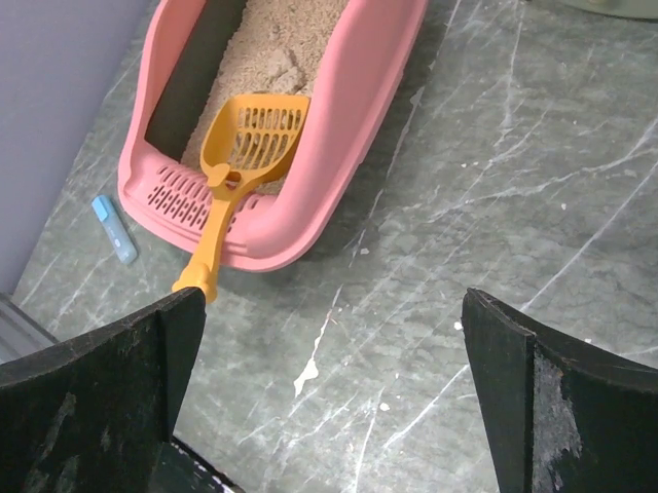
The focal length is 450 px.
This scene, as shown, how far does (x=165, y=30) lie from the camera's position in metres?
0.481

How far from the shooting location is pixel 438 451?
0.356m

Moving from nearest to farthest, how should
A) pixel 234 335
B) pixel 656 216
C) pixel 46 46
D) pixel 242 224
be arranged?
pixel 656 216
pixel 242 224
pixel 234 335
pixel 46 46

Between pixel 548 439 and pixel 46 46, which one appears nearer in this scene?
pixel 548 439

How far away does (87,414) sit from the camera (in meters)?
0.088

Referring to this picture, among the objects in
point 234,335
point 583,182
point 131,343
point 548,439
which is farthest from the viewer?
point 234,335

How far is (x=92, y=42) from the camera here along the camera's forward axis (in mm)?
677

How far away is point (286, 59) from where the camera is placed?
0.498 m

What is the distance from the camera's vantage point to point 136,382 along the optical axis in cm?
10.7

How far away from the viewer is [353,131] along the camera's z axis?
0.391m

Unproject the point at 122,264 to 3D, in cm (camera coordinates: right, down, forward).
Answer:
(-26.4, 2.3, 58.4)

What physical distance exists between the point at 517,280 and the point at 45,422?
0.348 m

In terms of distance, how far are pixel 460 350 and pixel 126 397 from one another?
31.1 cm

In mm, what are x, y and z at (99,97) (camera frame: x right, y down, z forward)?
(-357, -233, 706)

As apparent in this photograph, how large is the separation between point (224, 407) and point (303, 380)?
0.097m

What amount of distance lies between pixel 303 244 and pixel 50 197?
1.681 feet

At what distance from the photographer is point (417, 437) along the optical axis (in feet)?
1.202

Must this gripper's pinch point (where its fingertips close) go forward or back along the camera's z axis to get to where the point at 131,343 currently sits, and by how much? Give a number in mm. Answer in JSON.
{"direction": "back", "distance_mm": 44}

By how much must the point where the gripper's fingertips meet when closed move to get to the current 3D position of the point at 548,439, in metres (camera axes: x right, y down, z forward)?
(0.041, 0.019, -0.065)

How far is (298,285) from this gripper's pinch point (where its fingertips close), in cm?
30.7

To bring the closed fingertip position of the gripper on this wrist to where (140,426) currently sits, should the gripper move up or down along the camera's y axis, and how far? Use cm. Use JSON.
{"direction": "down", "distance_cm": 2.5}

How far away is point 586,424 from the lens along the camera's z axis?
2.77 inches

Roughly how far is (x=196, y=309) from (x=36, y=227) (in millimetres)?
673

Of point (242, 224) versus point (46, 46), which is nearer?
point (242, 224)

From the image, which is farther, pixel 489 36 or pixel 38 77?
pixel 38 77

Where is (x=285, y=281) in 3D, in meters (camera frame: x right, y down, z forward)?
(-0.044, 0.036, 0.463)

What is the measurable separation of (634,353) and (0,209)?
77.5cm
